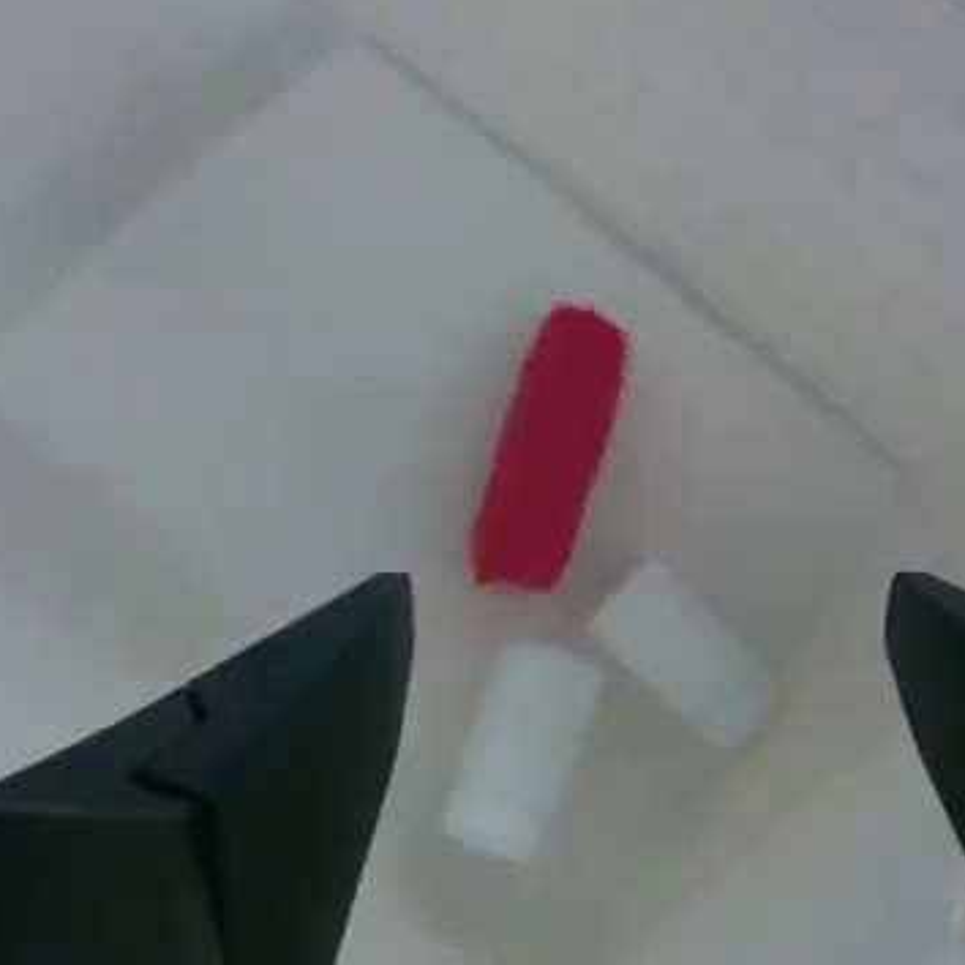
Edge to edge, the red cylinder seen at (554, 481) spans 4 centimetres.
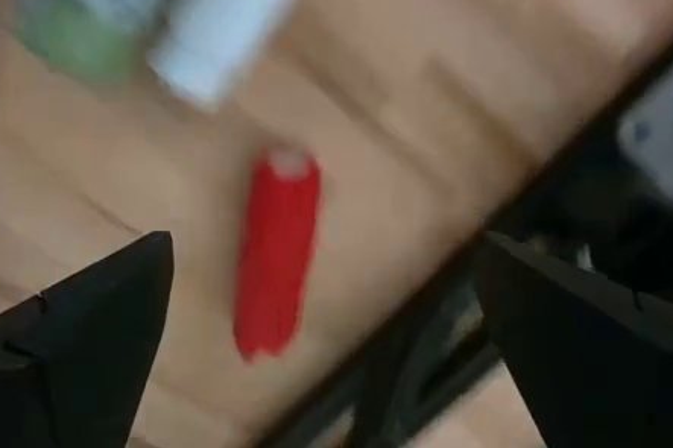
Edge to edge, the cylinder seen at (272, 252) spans 4 centimetres.
